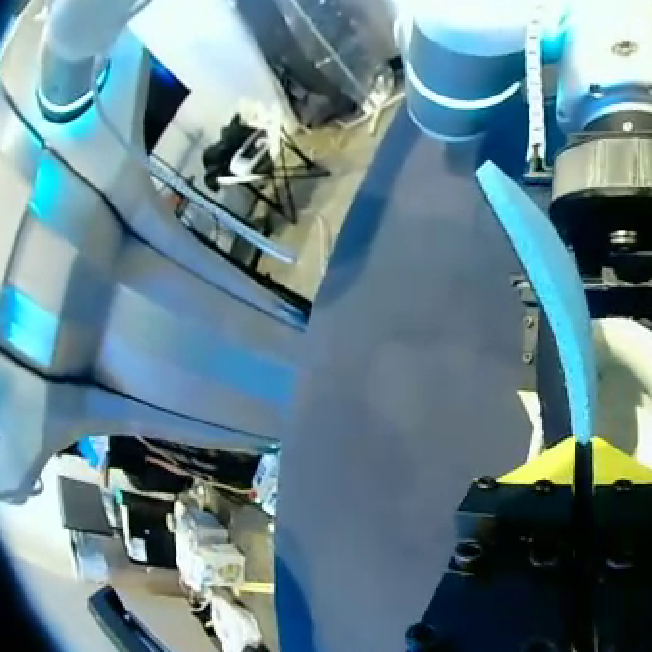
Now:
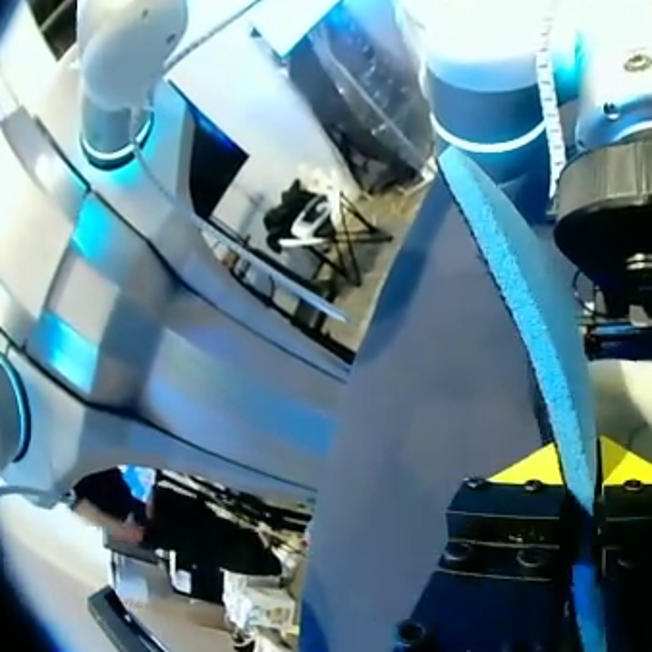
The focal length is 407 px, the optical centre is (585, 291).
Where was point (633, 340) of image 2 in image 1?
[602, 295]
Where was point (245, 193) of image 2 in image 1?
[184, 130]
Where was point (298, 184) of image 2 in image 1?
[238, 119]
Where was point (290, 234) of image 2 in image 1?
[228, 171]
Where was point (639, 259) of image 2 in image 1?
[621, 235]
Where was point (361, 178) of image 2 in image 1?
[300, 111]
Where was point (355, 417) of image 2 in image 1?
[317, 364]
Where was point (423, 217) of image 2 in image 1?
[380, 162]
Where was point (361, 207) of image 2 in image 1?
[299, 141]
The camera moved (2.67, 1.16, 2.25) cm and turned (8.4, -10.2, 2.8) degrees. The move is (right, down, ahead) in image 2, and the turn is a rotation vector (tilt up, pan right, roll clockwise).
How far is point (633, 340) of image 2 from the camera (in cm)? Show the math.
Match in image 1: (602, 295)
Lens distortion: small
With the camera's turn undone = (602, 295) rotated by (-8.4, 10.2, -2.8) degrees = (678, 353)
Disparity in x = 678 − 633 = 45 px
Pixels from centre = 678 − 585 = 93 px
Depth = (focal length × move right − pixels from centre × move ahead) / disparity = (407 × 2.67 − 93 × 2.25) / 45 = (1086.69 − 209.25) / 45 = 877.44 / 45 = 19.5 cm
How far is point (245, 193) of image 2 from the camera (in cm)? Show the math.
Match in image 1: (184, 130)
Lens distortion: too large to triangulate
Depth by eye ≈ 197.4 cm
